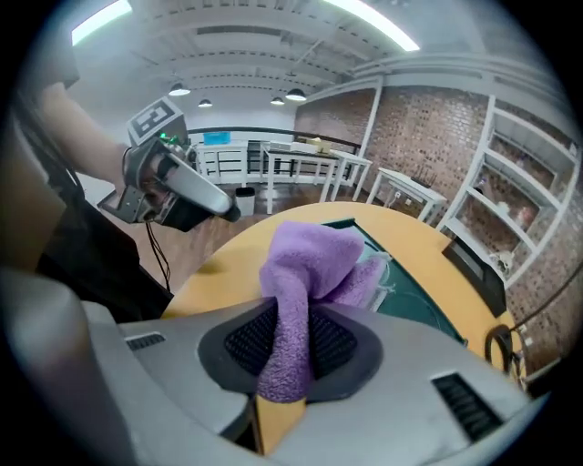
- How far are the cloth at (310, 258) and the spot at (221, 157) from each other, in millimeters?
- approx. 3144 millimeters
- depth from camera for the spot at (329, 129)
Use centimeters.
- approx. 358.5 centimeters
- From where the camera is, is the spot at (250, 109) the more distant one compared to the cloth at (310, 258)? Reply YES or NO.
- YES
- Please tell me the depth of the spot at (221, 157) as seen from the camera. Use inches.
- approx. 96.5 inches
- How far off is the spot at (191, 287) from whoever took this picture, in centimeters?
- approx. 17.3 centimeters
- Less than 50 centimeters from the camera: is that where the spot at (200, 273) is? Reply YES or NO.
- YES
